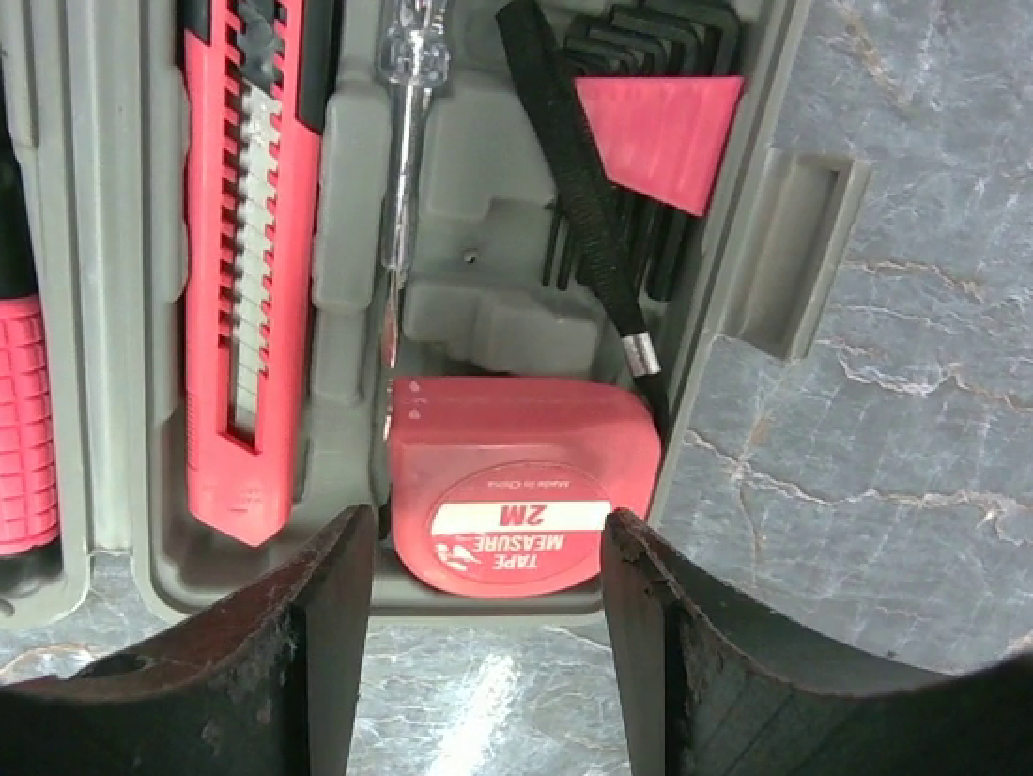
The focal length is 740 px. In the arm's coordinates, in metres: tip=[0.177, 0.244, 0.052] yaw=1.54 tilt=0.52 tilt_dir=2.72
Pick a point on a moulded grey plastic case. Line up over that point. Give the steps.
Moulded grey plastic case: pixel (96, 96)
Going straight down, the gripper lands at: (480, 513)
Error right in the image ≈ -0.061 m
Error up in the image ≈ 0.080 m
Image right, in the arm's axes = (cos(yaw), sin(yaw)) = (cos(1.54), sin(1.54)) = (0.031, 1.000)
Image up, in the arm's axes = (-sin(yaw), cos(yaw)) = (-1.000, 0.031)
Move = error right × image right + error up × image up = -0.061 × (0.031, 1.000) + 0.080 × (-1.000, 0.031) = (-0.082, -0.059) m
Goal = tip + move = (0.177, 0.244) + (-0.082, -0.059) = (0.095, 0.185) m
Distance to move = √((-0.082)² + (-0.059)²) = 0.101 m
Lined up already (within 0.02 m)? 0.101 ≥ 0.02, so no
